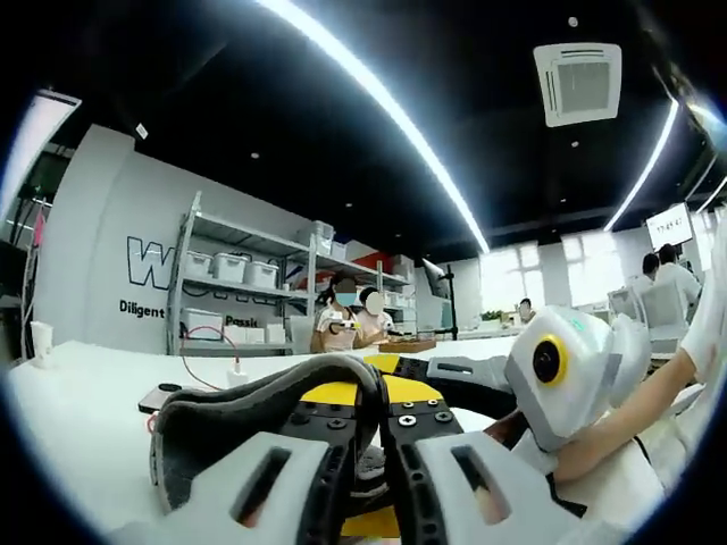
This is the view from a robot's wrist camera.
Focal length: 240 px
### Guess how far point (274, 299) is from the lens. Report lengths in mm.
2965 mm

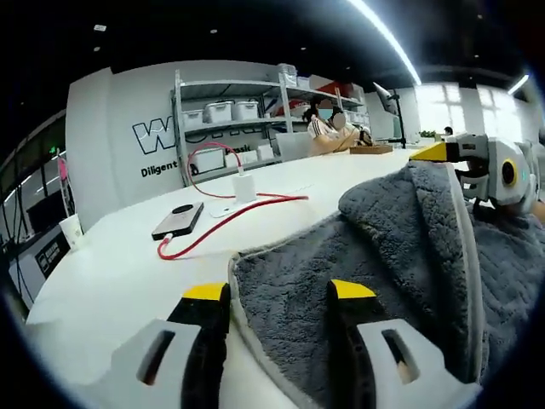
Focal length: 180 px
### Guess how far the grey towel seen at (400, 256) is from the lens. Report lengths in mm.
105 mm

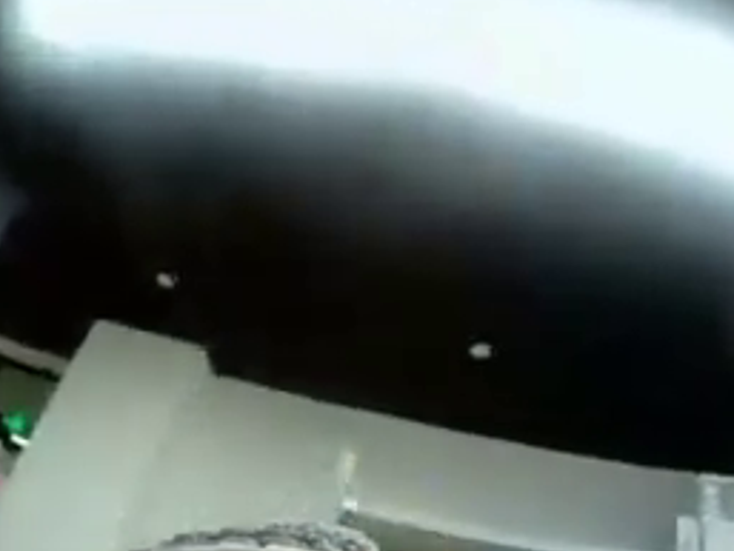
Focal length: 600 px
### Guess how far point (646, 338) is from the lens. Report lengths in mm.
2421 mm

